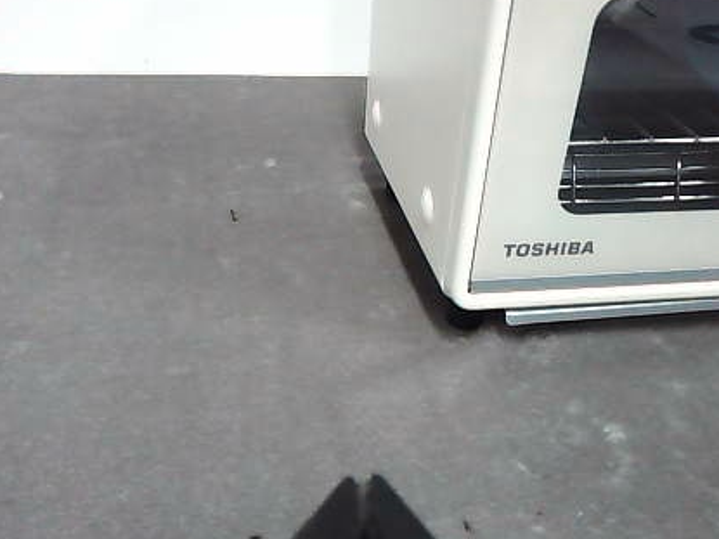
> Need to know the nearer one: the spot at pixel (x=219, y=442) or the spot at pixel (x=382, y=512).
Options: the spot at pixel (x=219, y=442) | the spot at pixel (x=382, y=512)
the spot at pixel (x=382, y=512)
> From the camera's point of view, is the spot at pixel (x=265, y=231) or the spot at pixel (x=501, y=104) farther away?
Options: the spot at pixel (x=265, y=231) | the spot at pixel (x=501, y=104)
the spot at pixel (x=265, y=231)
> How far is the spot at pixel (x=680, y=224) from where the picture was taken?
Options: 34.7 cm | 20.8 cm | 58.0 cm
34.7 cm
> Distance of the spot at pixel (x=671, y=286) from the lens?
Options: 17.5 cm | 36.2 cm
36.2 cm
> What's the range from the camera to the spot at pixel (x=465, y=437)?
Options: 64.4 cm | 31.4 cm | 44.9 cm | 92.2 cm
31.4 cm
